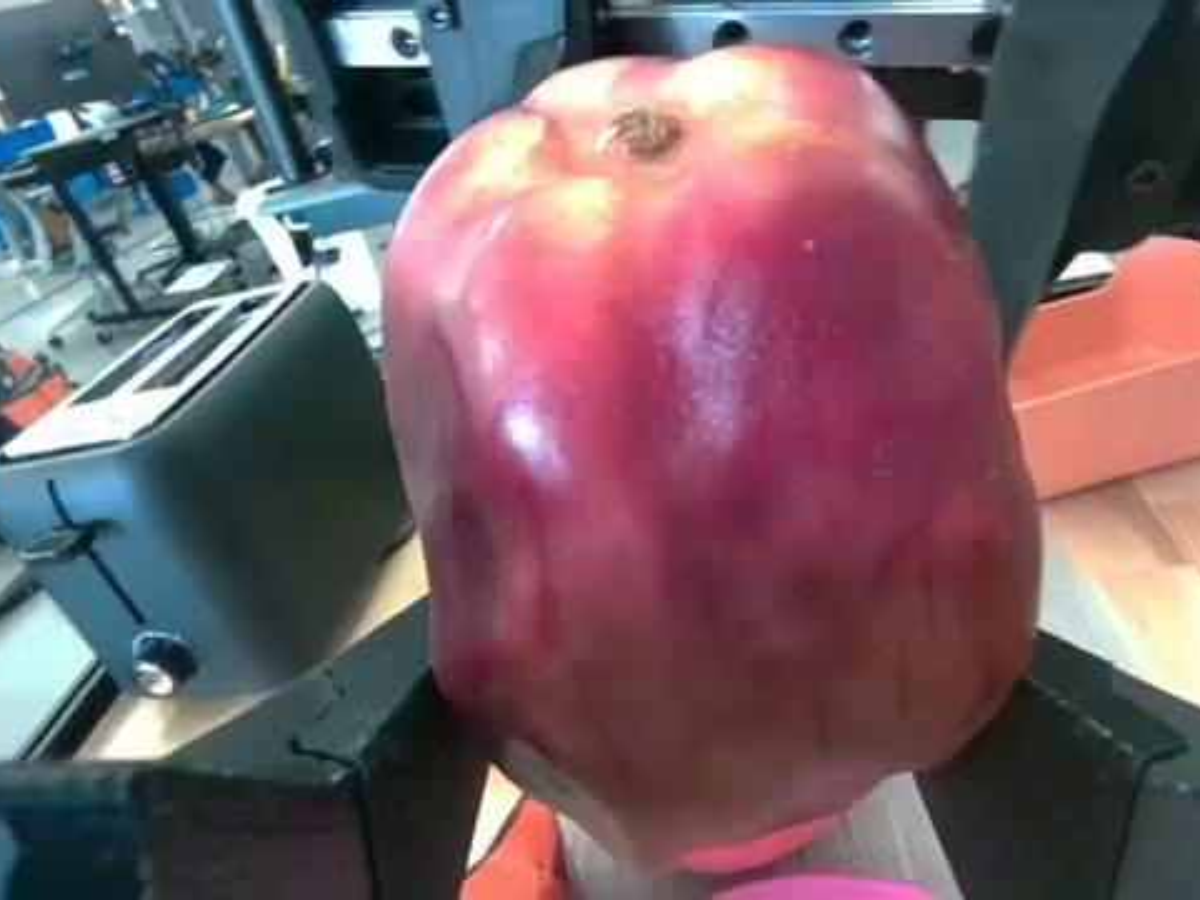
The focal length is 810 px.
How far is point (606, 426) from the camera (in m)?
0.060
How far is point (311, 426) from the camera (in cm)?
49.4
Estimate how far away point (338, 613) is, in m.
0.498
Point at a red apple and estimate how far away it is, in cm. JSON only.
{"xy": [716, 451], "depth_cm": 6.0}
